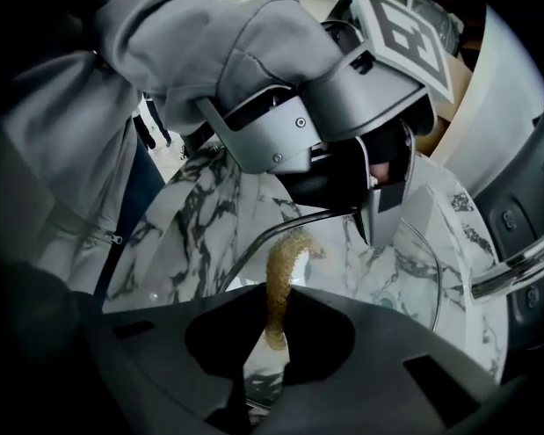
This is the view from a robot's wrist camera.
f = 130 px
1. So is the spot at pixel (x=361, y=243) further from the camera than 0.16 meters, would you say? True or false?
true
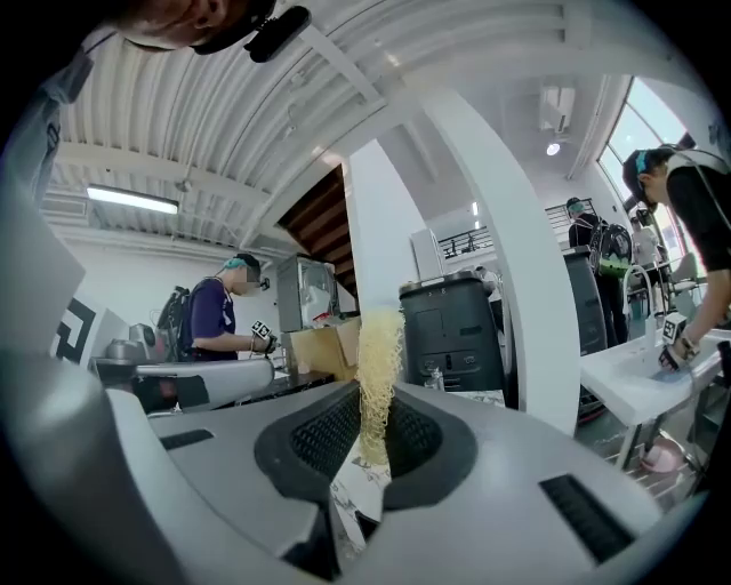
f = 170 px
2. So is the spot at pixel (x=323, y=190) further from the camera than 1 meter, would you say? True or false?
true
